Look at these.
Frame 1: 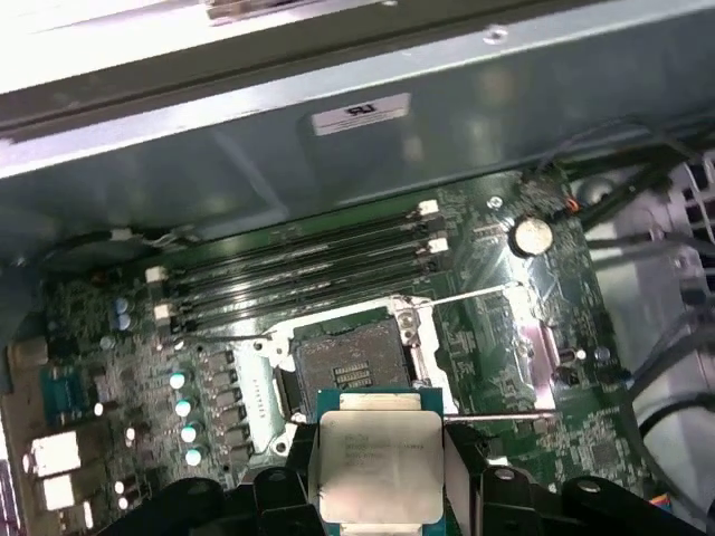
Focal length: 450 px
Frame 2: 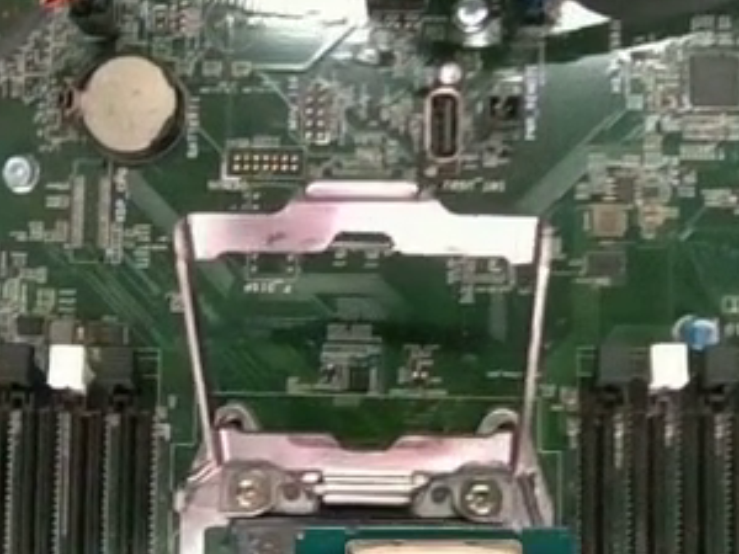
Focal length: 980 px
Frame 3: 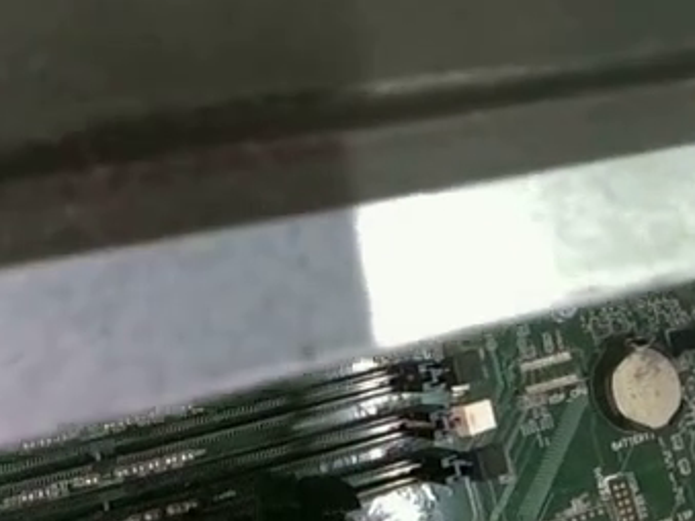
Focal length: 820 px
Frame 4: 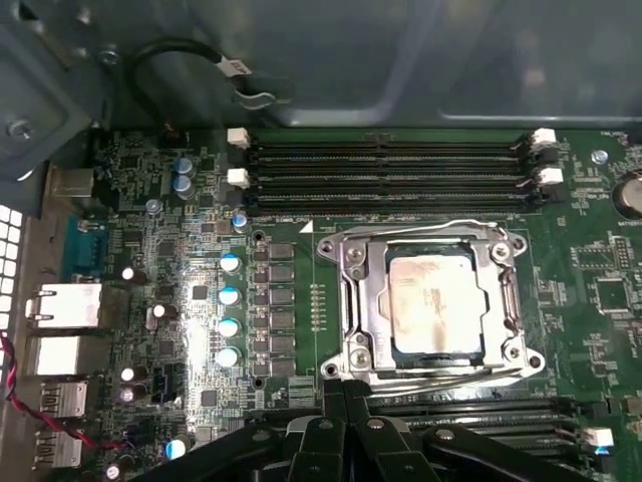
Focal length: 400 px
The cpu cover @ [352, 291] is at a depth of 18.1 cm.
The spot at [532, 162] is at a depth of 19.1 cm.
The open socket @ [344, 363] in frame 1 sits 23.7 cm from the camera.
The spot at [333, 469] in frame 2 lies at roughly 19.6 cm from the camera.
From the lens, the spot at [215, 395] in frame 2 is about 19.9 cm away.
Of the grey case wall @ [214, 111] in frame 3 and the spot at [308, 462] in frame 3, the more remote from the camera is the spot at [308, 462] in frame 3.
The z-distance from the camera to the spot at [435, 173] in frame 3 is 3.7 cm.
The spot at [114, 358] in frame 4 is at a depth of 17.3 cm.
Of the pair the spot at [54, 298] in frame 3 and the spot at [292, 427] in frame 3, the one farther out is the spot at [292, 427] in frame 3.
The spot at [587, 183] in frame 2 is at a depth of 20.4 cm.
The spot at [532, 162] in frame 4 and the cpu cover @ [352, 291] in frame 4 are 10.8 cm apart.
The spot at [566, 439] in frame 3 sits 20.9 cm from the camera.
